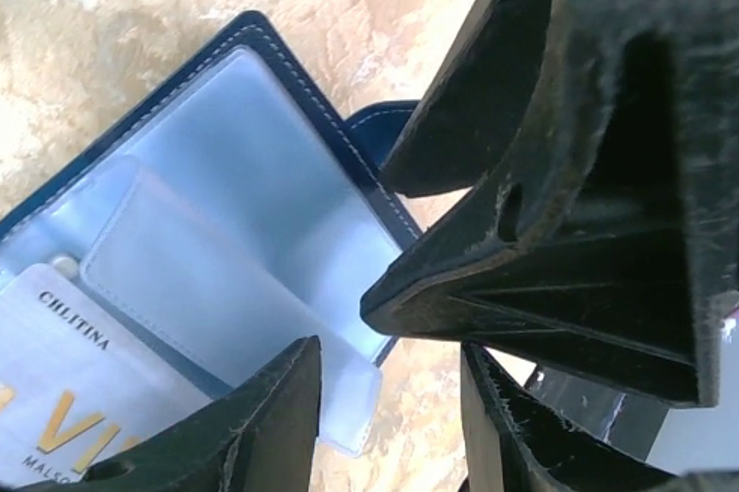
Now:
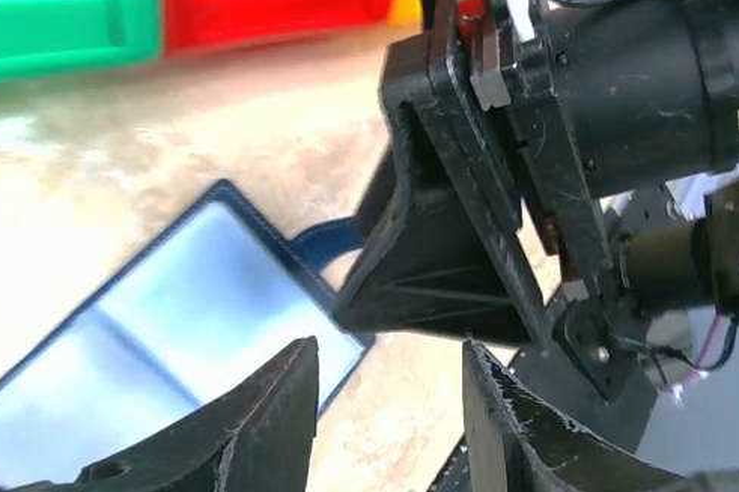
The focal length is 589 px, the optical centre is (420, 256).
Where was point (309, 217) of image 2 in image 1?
[369, 85]
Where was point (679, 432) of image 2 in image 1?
[722, 370]
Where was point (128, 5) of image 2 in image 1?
out of view
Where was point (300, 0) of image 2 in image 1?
out of view
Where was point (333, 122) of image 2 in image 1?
out of view
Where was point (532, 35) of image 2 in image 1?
out of view
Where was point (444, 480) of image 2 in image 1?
hidden
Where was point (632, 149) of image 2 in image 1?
out of view
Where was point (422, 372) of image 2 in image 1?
hidden
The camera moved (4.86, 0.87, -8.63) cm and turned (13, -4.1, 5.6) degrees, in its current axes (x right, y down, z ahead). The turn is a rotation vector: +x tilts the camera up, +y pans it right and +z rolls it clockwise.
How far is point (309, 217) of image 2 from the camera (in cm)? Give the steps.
Same point in image 1: (369, 85)
Lens distortion: small
Without the rotation = (369, 85) rotated by (-13, 4.1, -5.6) degrees = (403, 227)
Parallax in x = 403 - 309 = 94 px
Pixels from centre = 403 - 420 = -17 px
Depth = (focal length * move right - pixels from centre * move ahead) / parallax = (589 * 4.86 - (-17) * (-8.63)) / 94 = (2862.54 - 146.71) / 94 = 2715.83 / 94 = 28.9 cm
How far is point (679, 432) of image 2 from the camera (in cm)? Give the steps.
Same point in image 1: (722, 370)
Lens distortion: small
Without the rotation = (722, 370) rotated by (-13, 4.1, -5.6) degrees = (819, 489)
Parallax in x = 819 - 679 = 140 px
Pixels from centre = 819 - 420 = 399 px
Depth = (focal length * move right - pixels from centre * move ahead) / parallax = (589 * 4.86 - 399 * (-8.63)) / 140 = (2862.54 - (-3443.37)) / 140 = 6305.91 / 140 = 45.0 cm
